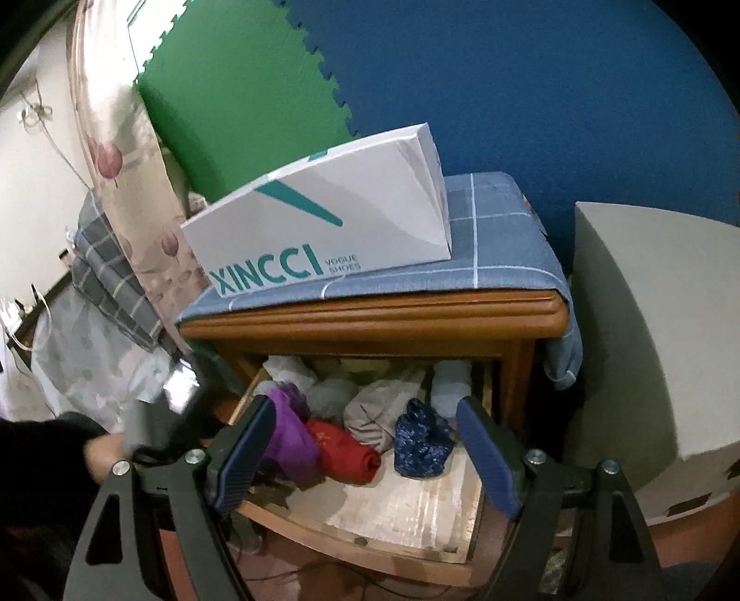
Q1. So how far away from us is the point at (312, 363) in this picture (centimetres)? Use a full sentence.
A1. In this image, the depth of the point at (312, 363) is roughly 50 centimetres.

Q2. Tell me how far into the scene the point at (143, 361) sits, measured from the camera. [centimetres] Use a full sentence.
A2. The point at (143, 361) sits 91 centimetres from the camera.

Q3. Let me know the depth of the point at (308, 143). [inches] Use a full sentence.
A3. Measured from the camera, the point at (308, 143) is 22 inches away.

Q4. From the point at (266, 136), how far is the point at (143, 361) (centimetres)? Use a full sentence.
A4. The point at (143, 361) lies at a distance from the point at (266, 136) of about 98 centimetres.

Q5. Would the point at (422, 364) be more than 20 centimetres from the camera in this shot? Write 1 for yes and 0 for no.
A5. 1

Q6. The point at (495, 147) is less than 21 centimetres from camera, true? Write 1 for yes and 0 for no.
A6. 0

